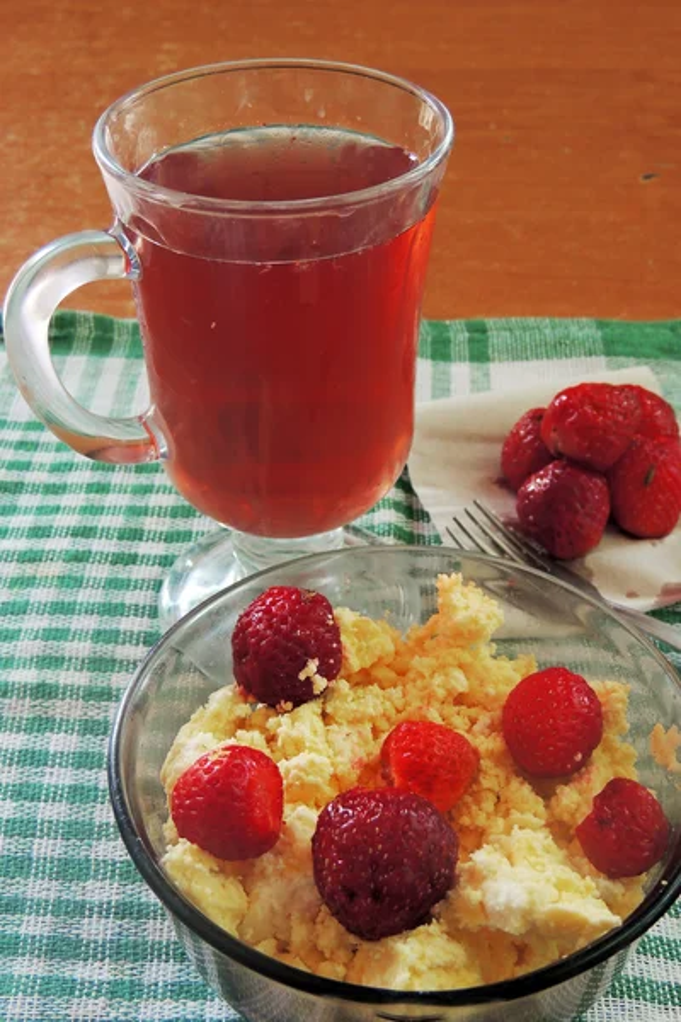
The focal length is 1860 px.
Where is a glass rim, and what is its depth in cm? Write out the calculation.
Position in the image: (269, 205)
Opposite edges: (92, 147), (453, 137)
Apparent size = √((453 - 92)² + (147 - 137)²) = 361 px
Actual size ≈ 7.8 cm
Distance from the camera = focal length × actual size / apparent size = 1860 × 7.8 / 361 = 40.2 cm
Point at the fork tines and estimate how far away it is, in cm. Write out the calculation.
Position in the image: (492, 537)
Opposite edges: (453, 518), (550, 566)
Apparent size = √((550 - 453)² + (566 - 518)²) = 108 px
Actual size ≈ 2.9 cm
Distance from the camera = focal length × actual size / apparent size = 1860 × 2.9 / 108 = 49.9 cm
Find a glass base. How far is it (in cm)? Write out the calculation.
Position in the image: (239, 564)
Opposite edges: (160, 590), (360, 527)
Apparent size = √((360 - 160)² + (590 - 527)²) = 210 px
Actual size ≈ 5.5 cm
Distance from the camera = focal length × actual size / apparent size = 1860 × 5.5 / 210 = 48.7 cm
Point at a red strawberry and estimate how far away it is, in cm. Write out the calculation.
Position in the image: (382, 861)
Opposite edges: (382, 789), (383, 935)
Apparent size = √((383 - 382)² + (935 - 789)²) = 146 px
Actual size ≈ 2.7 cm
Distance from the camera = focal length × actual size / apparent size = 1860 × 2.7 / 146 = 34.4 cm
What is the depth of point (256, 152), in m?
0.44
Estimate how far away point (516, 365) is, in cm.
57.2
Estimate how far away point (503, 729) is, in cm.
39.0
